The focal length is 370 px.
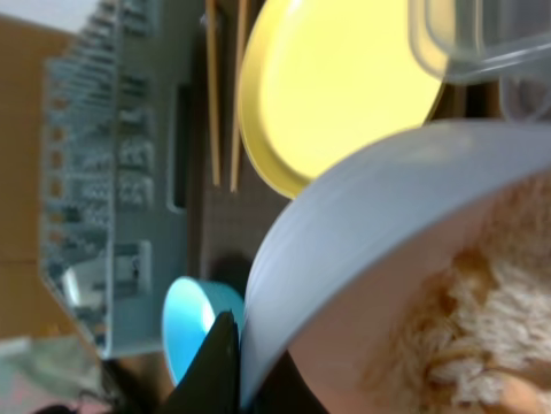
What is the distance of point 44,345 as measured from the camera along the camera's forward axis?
0.945m

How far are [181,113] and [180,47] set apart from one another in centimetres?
7.5

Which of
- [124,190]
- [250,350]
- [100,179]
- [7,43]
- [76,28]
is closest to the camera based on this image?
[250,350]

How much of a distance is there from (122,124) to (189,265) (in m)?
0.174

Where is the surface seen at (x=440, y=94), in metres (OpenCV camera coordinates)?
(0.089, -0.061, 0.211)

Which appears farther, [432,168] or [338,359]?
[338,359]

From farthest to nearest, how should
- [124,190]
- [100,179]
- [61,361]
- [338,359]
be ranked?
[61,361], [100,179], [124,190], [338,359]

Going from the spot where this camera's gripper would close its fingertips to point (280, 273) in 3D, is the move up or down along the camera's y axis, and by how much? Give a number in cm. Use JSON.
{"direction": "up", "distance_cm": 1.9}

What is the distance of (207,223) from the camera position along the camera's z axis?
414 mm

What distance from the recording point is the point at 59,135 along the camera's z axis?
754 millimetres

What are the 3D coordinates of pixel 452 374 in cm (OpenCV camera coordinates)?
(5.7, 5.4, 12.7)

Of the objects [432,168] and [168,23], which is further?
[168,23]

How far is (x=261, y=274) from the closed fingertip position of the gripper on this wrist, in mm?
18

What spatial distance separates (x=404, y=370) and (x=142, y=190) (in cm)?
34.0

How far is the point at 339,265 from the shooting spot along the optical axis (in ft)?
0.239

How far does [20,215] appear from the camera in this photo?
0.876 metres

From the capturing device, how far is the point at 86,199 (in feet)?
2.497

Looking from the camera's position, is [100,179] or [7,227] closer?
[100,179]

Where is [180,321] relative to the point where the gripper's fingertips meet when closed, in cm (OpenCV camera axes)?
(-9.3, 8.9, 30.2)

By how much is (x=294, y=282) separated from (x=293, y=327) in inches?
0.47

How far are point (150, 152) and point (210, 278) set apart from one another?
0.155 m

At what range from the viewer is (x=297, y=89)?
30.3 cm

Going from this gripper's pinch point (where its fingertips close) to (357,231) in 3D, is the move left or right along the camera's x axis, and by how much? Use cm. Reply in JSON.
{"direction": "right", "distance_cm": 2.6}

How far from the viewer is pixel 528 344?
0.412 ft

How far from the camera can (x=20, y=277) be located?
2.902 ft

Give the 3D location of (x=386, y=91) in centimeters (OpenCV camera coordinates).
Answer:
(6.9, -7.3, 24.1)

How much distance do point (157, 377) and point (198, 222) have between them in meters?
0.260
